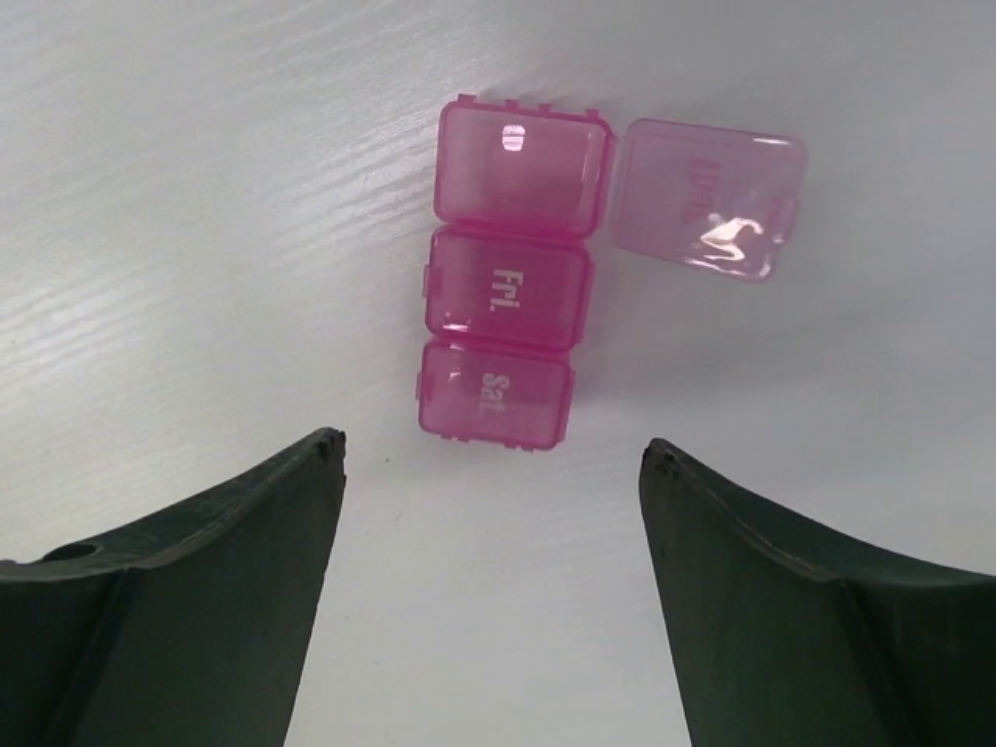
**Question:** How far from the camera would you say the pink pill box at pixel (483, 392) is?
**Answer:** About 15.9cm.

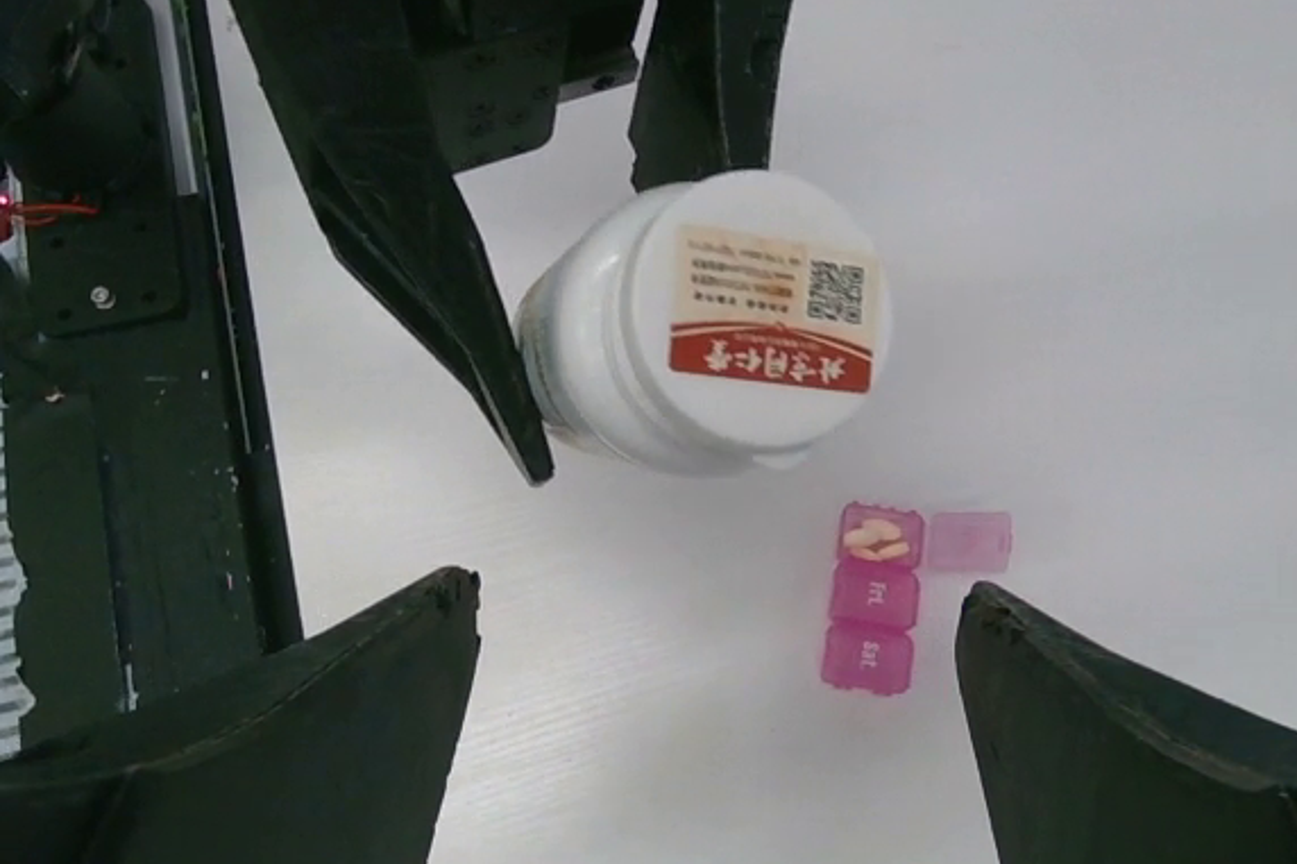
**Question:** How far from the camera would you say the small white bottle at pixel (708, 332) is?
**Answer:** About 12.2cm.

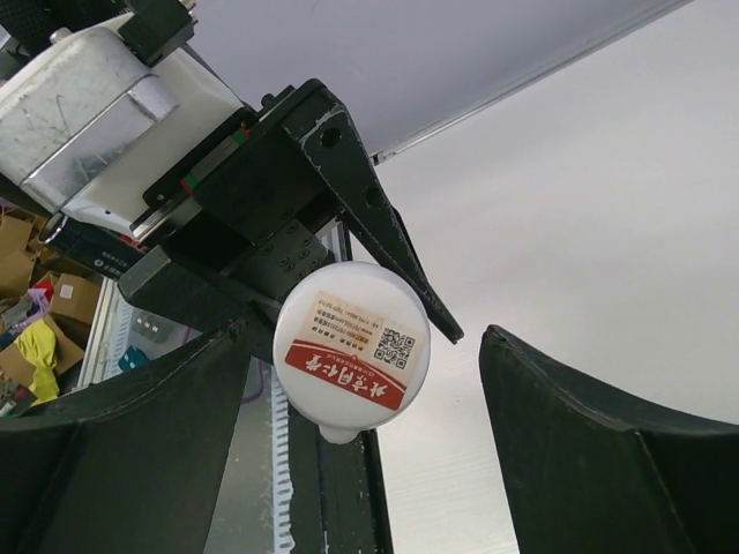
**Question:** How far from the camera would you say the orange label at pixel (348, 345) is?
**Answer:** About 11.7cm.

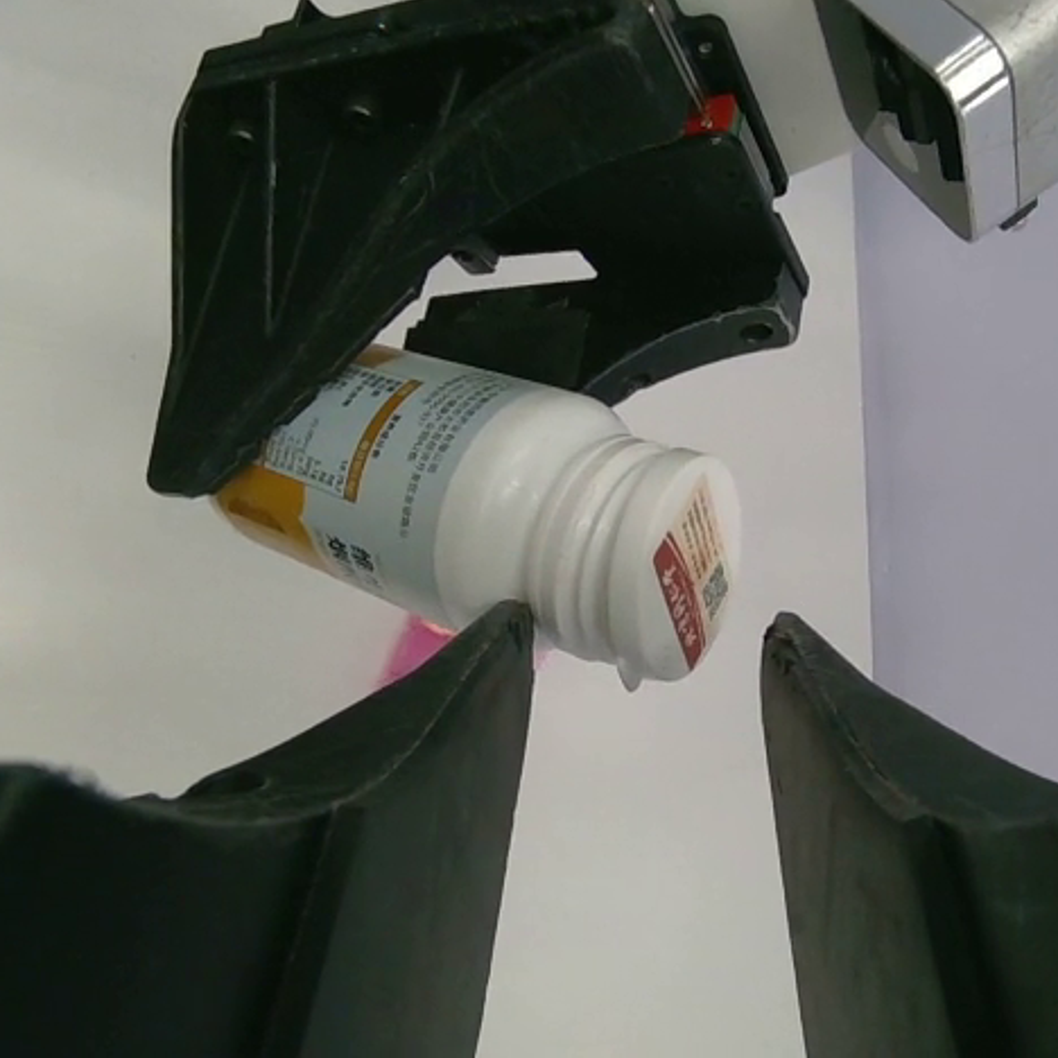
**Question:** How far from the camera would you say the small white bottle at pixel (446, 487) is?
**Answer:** About 14.6cm.

